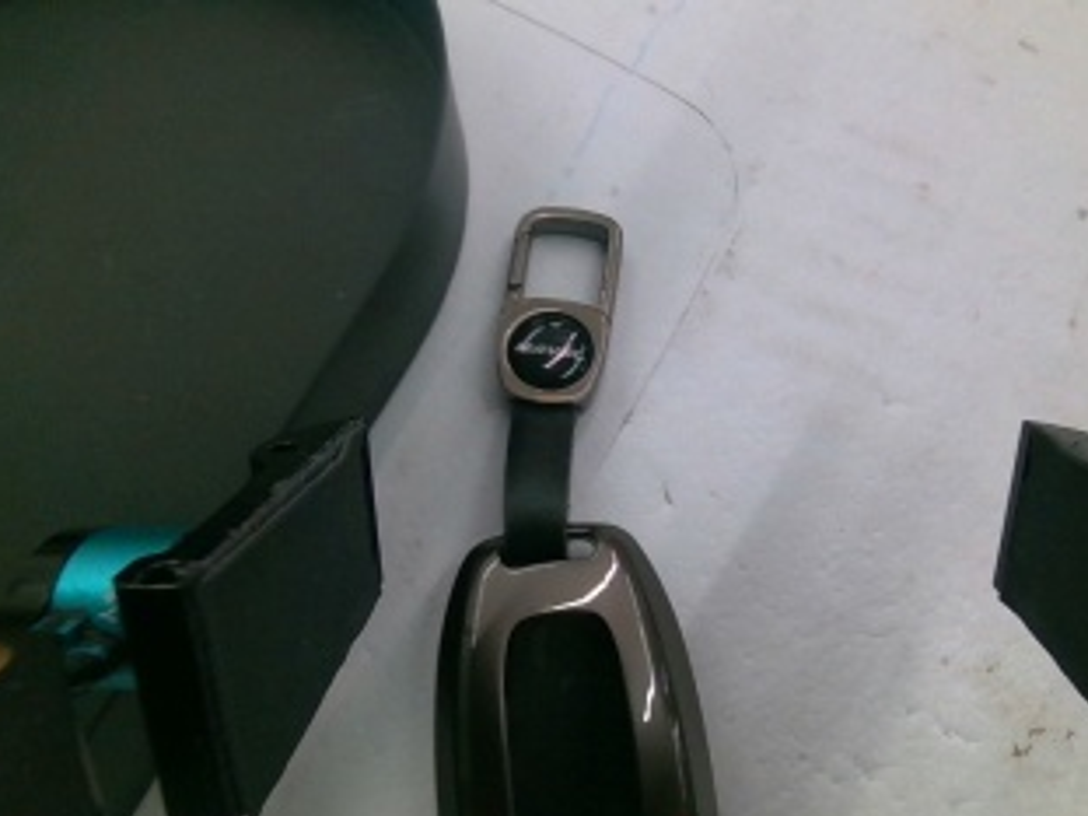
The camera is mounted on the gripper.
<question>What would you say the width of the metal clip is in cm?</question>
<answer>2.1 centimeters</answer>
